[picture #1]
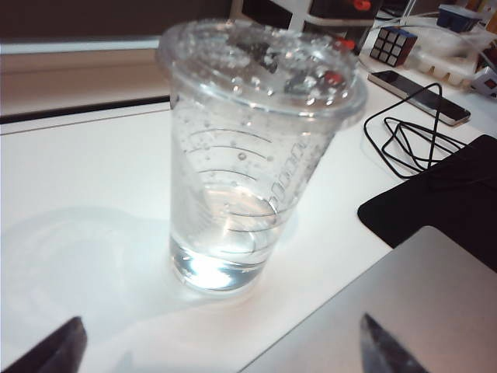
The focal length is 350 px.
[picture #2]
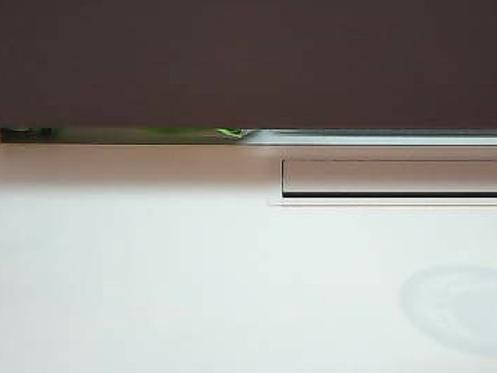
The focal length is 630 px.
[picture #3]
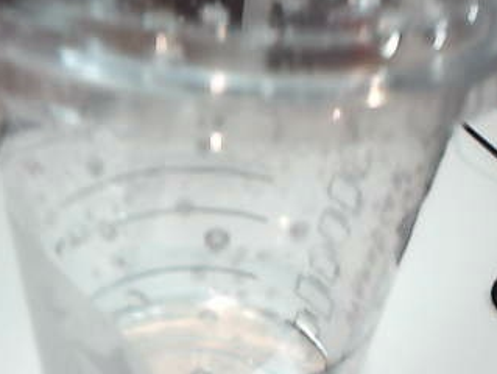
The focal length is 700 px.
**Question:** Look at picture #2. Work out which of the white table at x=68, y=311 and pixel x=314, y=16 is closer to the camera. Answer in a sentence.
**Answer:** Between pixel x=314, y=16 and the white table at x=68, y=311, the nearer to the camera turns out to be the white table at x=68, y=311.

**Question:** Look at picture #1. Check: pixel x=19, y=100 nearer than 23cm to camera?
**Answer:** no

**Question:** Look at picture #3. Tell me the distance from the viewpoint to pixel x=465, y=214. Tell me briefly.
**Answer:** The camera sees pixel x=465, y=214 at a depth of 33.4cm.

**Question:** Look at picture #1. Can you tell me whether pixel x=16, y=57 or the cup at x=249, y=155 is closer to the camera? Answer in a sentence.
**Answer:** Of pixel x=16, y=57 and the cup at x=249, y=155, the one in front from the camera's view is the cup at x=249, y=155.

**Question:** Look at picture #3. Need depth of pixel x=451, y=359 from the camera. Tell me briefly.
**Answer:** The distance from the camera to pixel x=451, y=359 is 24.9cm.

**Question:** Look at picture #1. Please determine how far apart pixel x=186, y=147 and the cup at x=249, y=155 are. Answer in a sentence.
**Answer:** The distance of pixel x=186, y=147 from the cup at x=249, y=155 is about 3.0cm.

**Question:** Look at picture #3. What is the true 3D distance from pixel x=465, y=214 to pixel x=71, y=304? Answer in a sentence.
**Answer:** The direct distance between pixel x=465, y=214 and pixel x=71, y=304 works out to 25.4cm.

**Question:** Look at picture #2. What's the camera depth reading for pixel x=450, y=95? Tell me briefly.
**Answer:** Pixel x=450, y=95 lies at roughly 66.6cm from the camera.

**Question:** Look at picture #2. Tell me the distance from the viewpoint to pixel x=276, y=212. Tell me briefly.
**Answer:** The range from the camera to pixel x=276, y=212 is 55.3cm.

